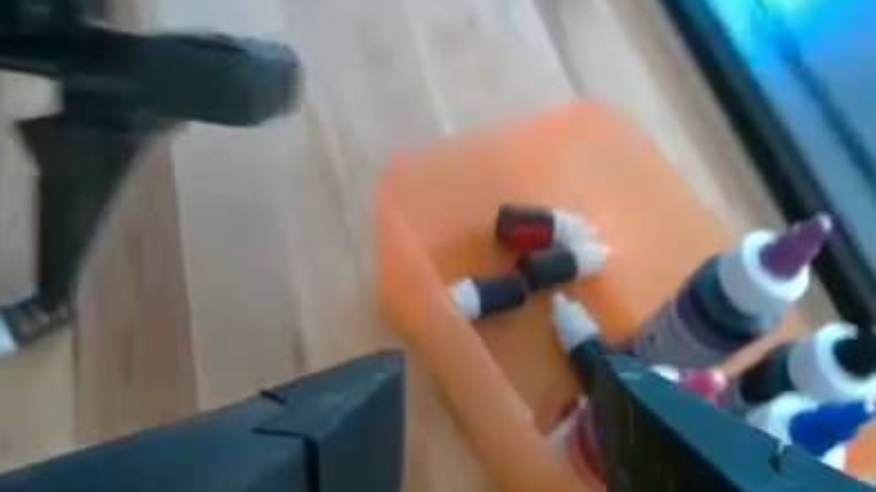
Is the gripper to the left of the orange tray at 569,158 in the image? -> yep
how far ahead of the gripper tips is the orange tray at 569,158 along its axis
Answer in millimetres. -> 232 mm
